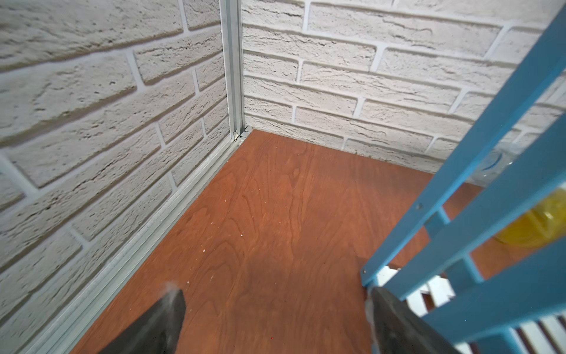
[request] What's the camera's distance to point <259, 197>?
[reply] It's 0.358 m away.
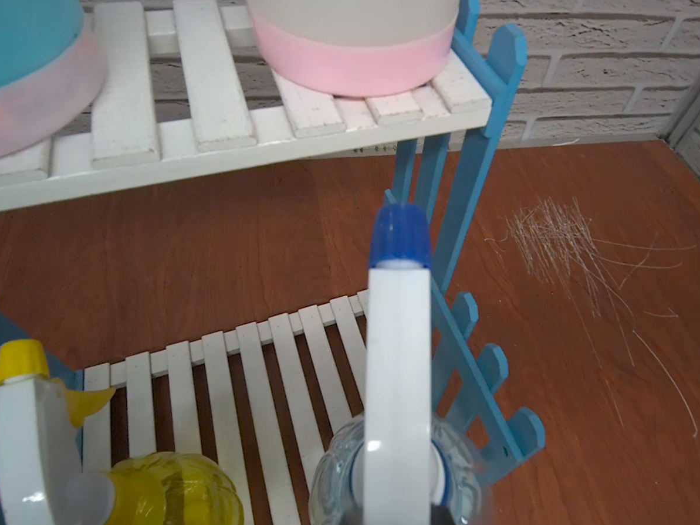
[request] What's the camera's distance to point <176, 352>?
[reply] It's 0.387 m away.
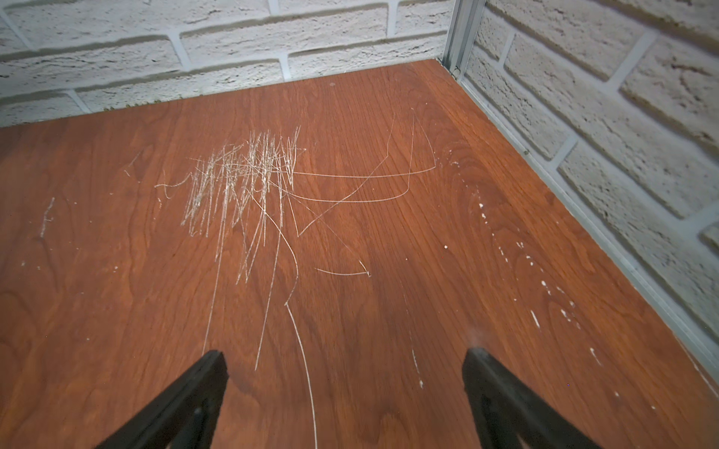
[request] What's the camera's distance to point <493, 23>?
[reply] It's 0.331 m away.
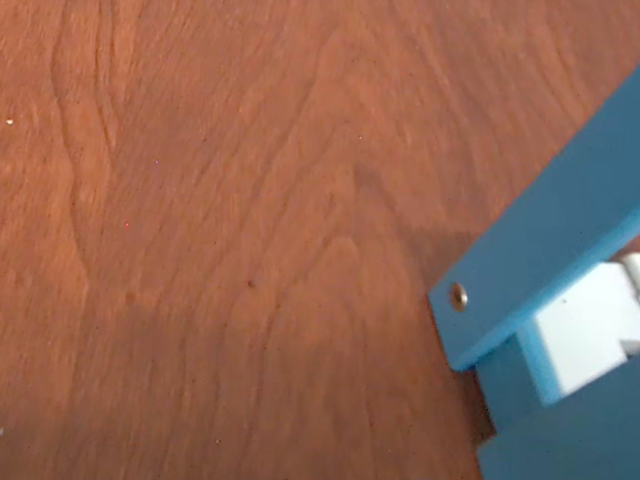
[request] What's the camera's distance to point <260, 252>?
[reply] It's 0.197 m away.
